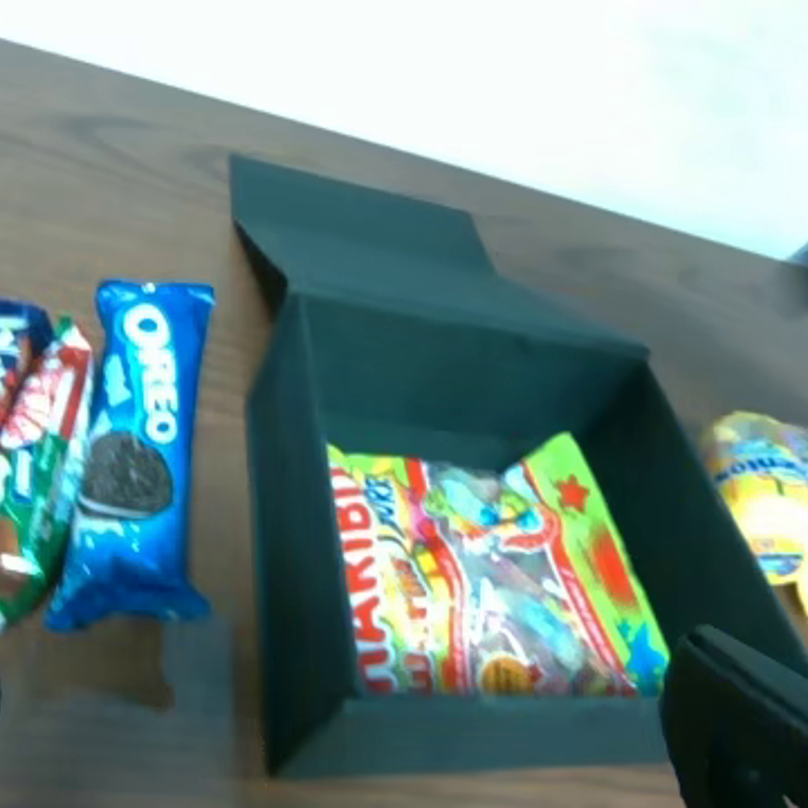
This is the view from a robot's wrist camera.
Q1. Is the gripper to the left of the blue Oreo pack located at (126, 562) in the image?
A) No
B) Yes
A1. A)

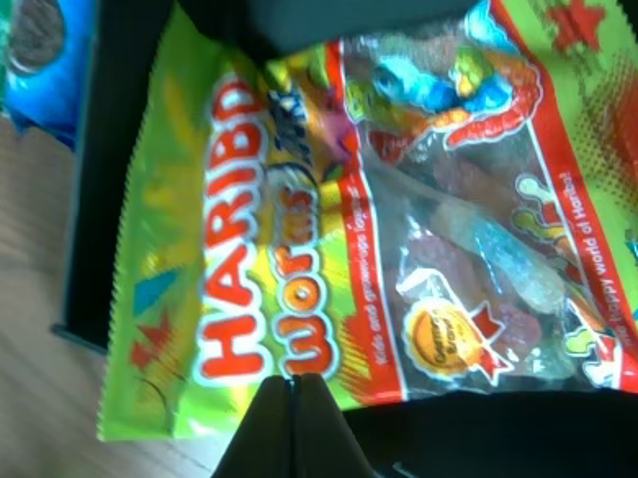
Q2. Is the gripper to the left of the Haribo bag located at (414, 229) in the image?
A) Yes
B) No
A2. A)

